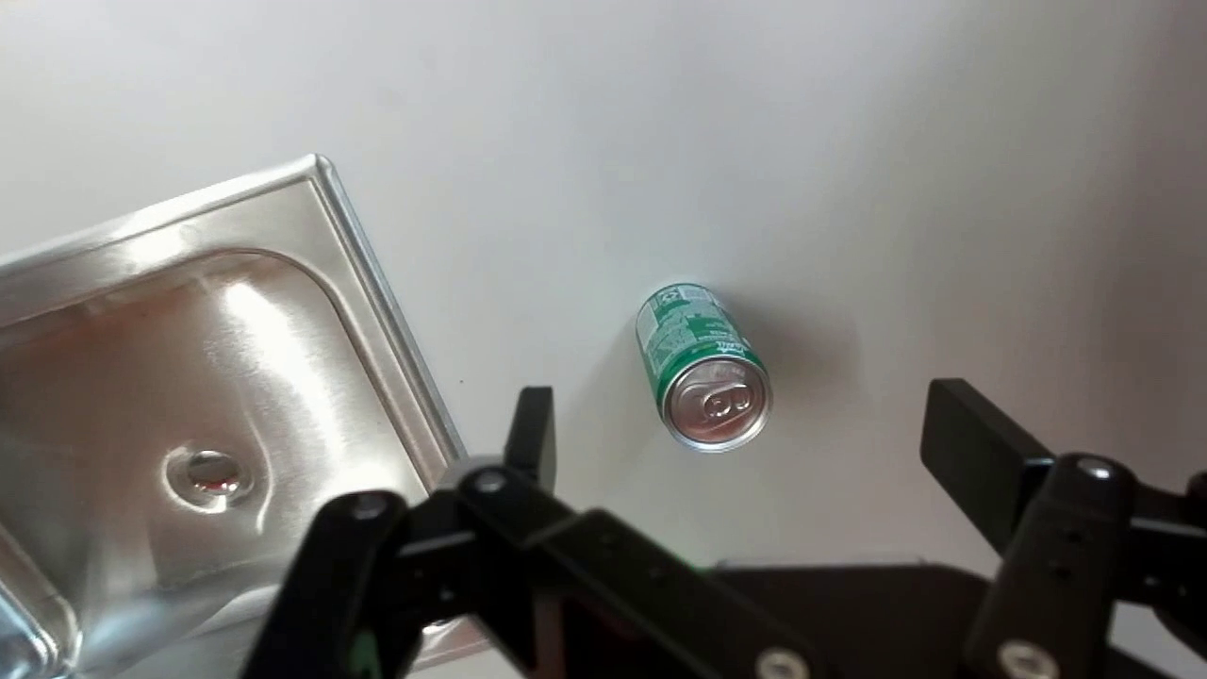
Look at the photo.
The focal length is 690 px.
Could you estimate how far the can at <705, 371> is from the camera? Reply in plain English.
The estimated depth of the can at <705, 371> from the camera is 330mm.
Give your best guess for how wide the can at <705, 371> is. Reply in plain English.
The can at <705, 371> is roughly 52mm across.
